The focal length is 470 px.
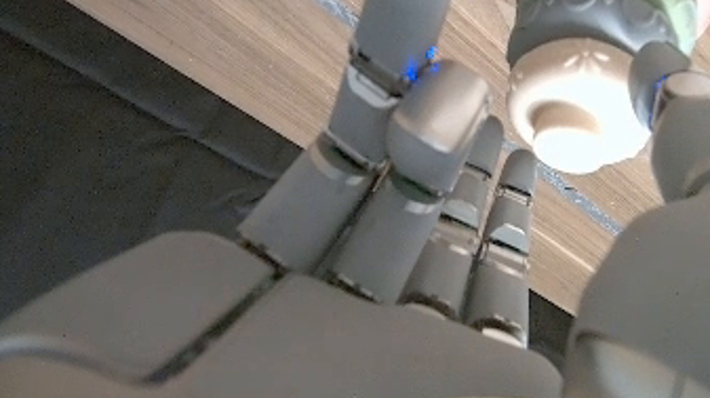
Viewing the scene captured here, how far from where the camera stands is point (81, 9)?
505 millimetres

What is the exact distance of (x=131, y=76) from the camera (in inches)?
20.22

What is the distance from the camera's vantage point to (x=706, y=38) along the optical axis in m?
0.201

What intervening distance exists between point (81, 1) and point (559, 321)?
2.301ft

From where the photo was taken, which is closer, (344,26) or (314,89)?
(344,26)

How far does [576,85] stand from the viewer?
12.9 centimetres

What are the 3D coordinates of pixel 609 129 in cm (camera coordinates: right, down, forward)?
(7.8, -2.0, 13.1)

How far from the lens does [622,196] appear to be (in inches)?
13.99

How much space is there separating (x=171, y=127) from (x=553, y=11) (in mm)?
452

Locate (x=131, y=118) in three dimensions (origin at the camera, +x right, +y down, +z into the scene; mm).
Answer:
(-202, -70, 510)

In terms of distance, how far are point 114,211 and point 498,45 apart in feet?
1.248

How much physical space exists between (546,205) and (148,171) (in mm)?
384

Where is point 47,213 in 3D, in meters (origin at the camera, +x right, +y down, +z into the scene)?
(-0.250, 0.011, 0.474)

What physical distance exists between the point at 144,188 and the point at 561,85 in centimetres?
45.2

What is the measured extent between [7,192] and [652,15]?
50.1 cm

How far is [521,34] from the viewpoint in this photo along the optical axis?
0.482ft

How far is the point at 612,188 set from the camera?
1.153 ft

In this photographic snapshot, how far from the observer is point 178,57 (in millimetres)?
504

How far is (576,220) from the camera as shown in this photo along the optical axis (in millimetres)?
429
